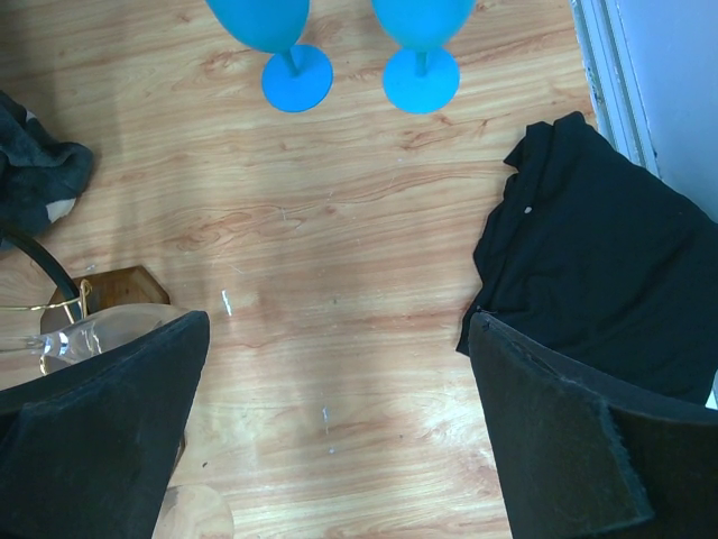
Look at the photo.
The black cloth @ (597,258) is positioned to the gripper's right.
The depth of the black cloth @ (597,258) is 350 millimeters.
